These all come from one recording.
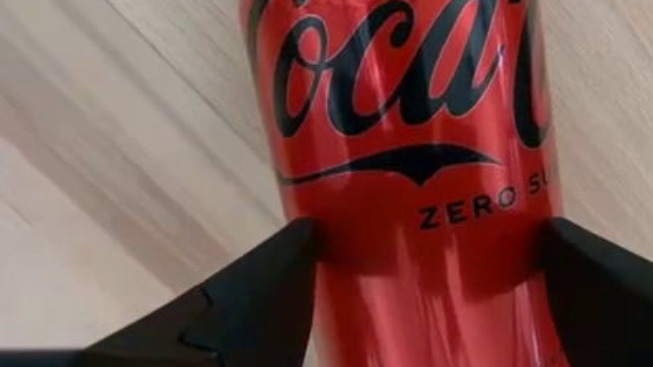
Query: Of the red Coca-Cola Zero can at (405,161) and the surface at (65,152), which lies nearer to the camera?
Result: the red Coca-Cola Zero can at (405,161)
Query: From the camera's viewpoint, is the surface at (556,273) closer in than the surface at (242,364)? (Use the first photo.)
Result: nope
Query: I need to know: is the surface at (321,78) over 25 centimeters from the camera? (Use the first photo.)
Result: nope
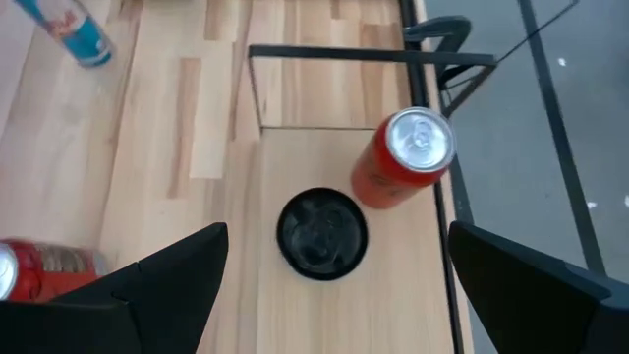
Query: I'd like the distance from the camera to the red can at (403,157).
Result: 24.3 centimeters
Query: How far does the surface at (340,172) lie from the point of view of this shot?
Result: 36.6 centimeters
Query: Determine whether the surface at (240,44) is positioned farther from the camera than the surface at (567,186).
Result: nope
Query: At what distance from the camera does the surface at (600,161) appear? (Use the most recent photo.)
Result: 144.3 centimeters
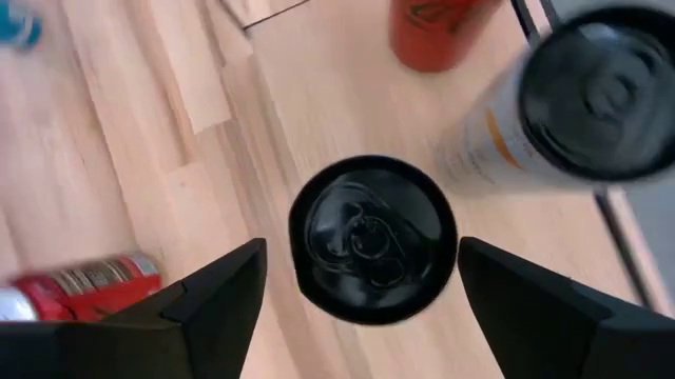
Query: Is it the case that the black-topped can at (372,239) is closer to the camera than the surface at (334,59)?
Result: yep
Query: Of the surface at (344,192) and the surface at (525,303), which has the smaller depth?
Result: the surface at (525,303)
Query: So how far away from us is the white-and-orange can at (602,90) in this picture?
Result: 10.2 centimeters
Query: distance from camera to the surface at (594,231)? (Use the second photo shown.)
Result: 134.2 centimeters
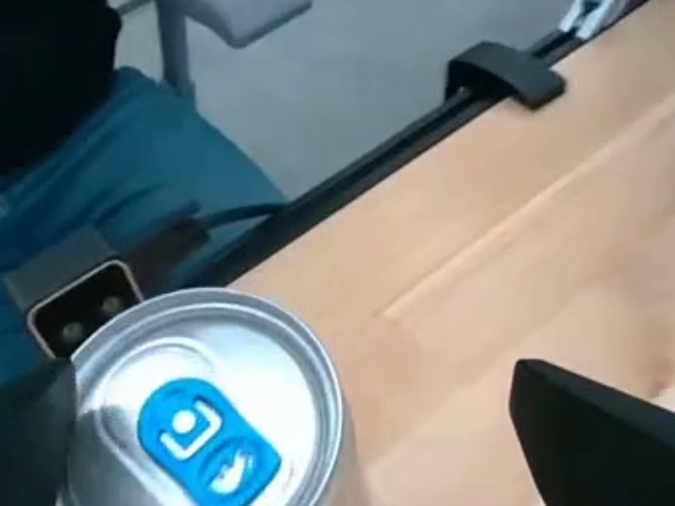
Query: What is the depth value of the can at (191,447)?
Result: 9.6 centimeters
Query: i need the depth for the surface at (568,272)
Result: 28.4 centimeters
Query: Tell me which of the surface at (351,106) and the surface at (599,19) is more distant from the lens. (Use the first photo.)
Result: the surface at (599,19)
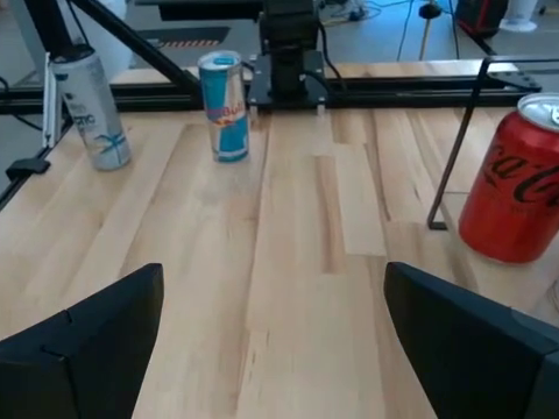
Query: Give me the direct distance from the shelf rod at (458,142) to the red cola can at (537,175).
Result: 10.1 centimeters
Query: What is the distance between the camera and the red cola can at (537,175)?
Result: 26.6 centimeters
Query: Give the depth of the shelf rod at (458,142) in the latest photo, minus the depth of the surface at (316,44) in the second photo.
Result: -11.1 centimeters
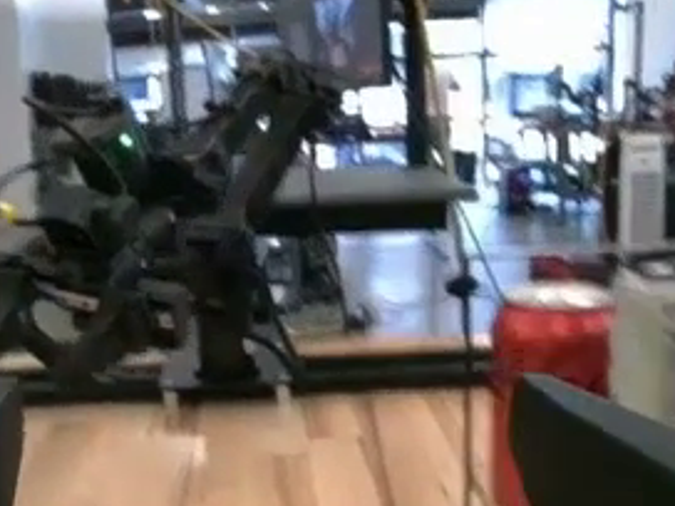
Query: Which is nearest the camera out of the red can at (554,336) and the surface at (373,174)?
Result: the red can at (554,336)
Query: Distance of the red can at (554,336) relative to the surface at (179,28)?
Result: 474.2 centimeters
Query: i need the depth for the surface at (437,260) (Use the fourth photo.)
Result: 29.0 centimeters
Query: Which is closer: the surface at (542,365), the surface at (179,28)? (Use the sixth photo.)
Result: the surface at (542,365)
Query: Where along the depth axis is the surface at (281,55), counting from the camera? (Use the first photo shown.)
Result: 10.7 centimeters
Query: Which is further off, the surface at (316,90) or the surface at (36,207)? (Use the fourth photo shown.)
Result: the surface at (316,90)
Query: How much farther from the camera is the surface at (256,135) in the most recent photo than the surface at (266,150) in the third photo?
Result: 49.7 centimeters
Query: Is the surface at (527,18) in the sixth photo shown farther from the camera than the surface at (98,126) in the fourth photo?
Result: yep
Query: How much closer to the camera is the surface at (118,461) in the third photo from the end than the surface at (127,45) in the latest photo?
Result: 480.2 centimeters
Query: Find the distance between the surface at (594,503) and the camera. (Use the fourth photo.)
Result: 9.2 centimeters
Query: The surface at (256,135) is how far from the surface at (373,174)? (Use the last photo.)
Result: 67.1 centimeters
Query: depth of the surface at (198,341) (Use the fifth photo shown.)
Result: 32.3 centimeters
